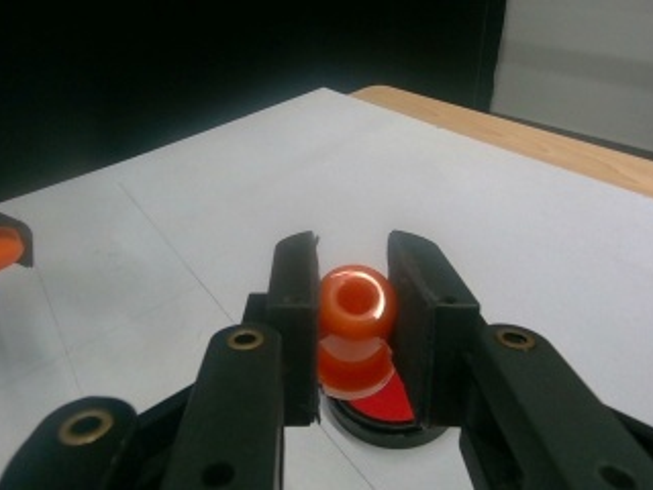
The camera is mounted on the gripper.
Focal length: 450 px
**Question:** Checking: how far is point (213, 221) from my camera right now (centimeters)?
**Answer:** 36.8 centimeters

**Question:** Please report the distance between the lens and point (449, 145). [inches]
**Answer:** 17.1 inches

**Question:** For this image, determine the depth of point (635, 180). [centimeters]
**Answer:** 39.2 centimeters

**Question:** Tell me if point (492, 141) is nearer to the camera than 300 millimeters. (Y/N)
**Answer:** N

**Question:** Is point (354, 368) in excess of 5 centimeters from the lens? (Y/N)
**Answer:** Y

